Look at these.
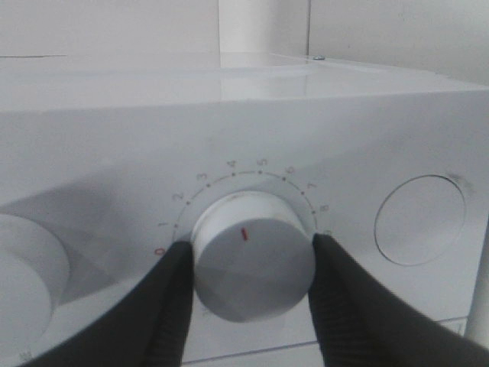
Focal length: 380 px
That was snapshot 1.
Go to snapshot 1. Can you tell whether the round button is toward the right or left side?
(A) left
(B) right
(B)
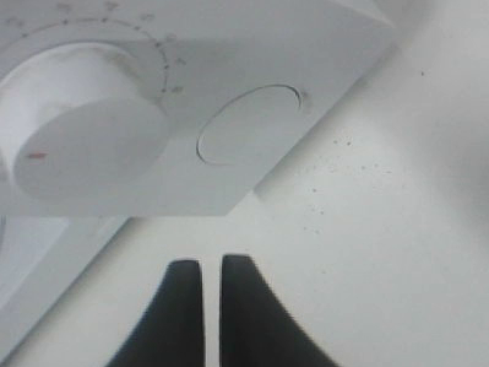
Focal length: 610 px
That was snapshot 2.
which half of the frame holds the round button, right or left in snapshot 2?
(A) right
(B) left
(B)
